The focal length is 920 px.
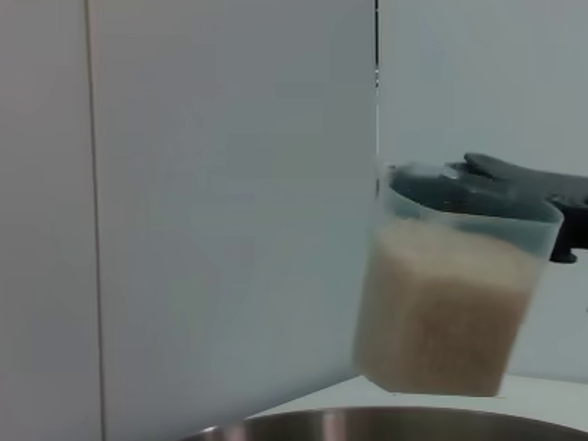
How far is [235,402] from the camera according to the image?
0.784m

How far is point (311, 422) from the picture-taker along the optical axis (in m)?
0.444

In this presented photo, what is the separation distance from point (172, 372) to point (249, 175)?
0.185m

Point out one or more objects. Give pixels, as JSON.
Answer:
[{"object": "grain cup", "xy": [452, 288]}]

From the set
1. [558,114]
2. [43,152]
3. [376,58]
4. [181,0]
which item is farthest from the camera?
[376,58]

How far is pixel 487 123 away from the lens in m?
0.910

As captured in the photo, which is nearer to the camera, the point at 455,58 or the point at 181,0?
the point at 181,0

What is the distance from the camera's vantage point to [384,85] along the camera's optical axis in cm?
96.8

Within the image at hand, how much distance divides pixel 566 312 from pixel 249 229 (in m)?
0.320

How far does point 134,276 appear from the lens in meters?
0.688

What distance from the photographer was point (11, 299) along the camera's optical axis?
1.971ft

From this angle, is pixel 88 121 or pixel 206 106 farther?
pixel 206 106

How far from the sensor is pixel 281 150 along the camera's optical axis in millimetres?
835

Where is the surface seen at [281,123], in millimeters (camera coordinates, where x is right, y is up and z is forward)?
(-12, 87, 834)

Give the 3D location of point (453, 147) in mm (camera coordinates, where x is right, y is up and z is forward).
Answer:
(161, 73, 930)

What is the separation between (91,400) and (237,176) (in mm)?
231

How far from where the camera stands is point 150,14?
0.701 meters

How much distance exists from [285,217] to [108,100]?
23.0cm
